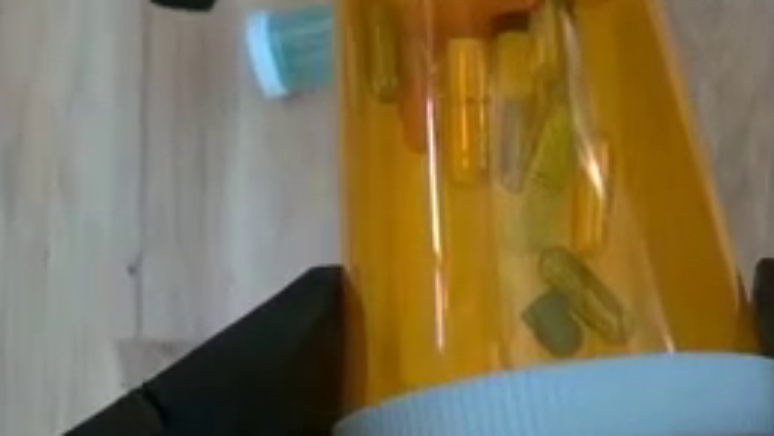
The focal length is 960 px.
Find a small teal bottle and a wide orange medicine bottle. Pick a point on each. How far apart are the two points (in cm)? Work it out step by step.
Small teal bottle: pixel (280, 48), depth ≈ 30.4 cm
Wide orange medicine bottle: pixel (523, 164), depth ≈ 9.2 cm
Difference across the image ≈ 7.1 cm
Depth difference = 30.4 − 9.2 = 21.2 cm
Distance = √(difference across the image² + depth difference²) = √(7.1² + 21.2²) = 22.4 cm
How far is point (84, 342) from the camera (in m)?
0.318
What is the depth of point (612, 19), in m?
0.103
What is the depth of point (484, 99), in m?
0.097
